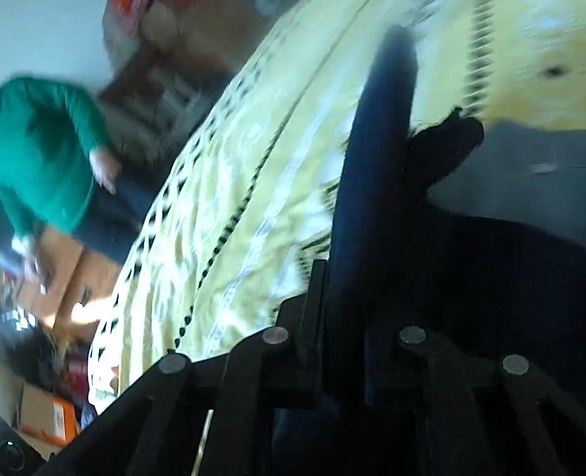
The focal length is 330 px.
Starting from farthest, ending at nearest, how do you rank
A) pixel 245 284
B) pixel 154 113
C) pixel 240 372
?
pixel 154 113 → pixel 245 284 → pixel 240 372

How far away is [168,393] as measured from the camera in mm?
67

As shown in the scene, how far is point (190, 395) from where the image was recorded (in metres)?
0.07

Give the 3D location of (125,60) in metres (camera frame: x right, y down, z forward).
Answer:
(-1.056, -1.011, 1.635)

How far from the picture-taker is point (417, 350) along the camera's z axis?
0.08m

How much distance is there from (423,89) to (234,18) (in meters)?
1.74

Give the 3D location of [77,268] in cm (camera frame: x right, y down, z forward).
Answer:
(-89.0, 15.3, 116.5)

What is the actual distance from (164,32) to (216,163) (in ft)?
4.57

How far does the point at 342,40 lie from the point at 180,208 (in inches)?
19.27

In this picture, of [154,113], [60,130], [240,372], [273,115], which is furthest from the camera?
[154,113]

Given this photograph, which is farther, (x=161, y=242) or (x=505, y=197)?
(x=161, y=242)

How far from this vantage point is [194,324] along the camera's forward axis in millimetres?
441

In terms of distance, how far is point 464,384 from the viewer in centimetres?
6.3

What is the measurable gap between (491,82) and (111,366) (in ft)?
2.61

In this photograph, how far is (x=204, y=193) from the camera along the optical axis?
638mm

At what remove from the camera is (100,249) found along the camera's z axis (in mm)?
1048

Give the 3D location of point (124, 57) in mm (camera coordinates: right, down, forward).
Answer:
(-1066, -1028, 1622)

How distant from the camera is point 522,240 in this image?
0.18m

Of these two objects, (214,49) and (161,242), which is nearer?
(161,242)

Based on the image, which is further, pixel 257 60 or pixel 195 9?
pixel 195 9

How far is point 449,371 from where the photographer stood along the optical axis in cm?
6.8

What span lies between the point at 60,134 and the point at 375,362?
43.51 inches

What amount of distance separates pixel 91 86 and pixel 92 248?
115.6cm
